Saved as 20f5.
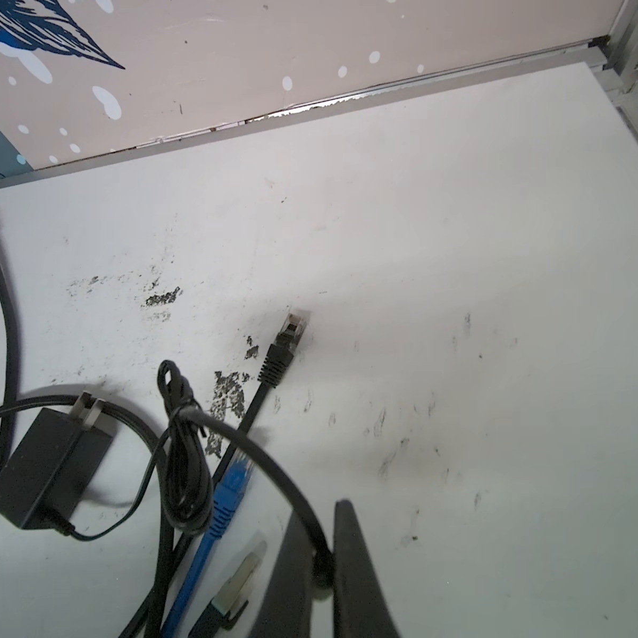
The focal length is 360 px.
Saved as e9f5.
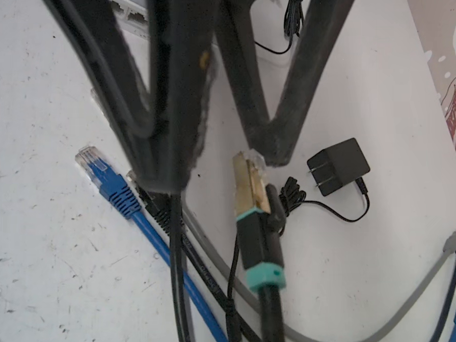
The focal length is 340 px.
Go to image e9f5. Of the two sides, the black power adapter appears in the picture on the right.
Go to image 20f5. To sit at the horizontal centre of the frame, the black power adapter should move right.
